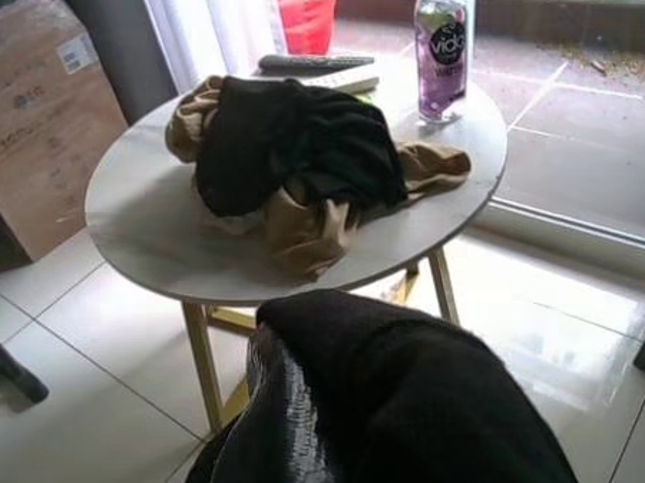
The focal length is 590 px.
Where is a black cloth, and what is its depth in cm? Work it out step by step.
Pixel: (275, 131)
Opposite edges: (200, 149), (389, 136)
Apparent span = √((389 − 200)² + (149 − 136)²) = 189 px
True span ≈ 20.4 cm
Distance from the camera = focal length × true span / apparent span = 590 × 20.4 / 189 = 63.7 cm
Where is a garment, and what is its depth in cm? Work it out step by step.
Pixel: (317, 208)
Opposite edges: (269, 249), (345, 94)
Apparent span = √((345 − 269)² + (249 − 94)²) = 173 px
True span ≈ 18.7 cm
Distance from the camera = focal length × true span / apparent span = 590 × 18.7 / 173 = 63.8 cm
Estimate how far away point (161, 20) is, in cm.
137.3
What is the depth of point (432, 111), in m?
0.748
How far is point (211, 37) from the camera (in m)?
1.348
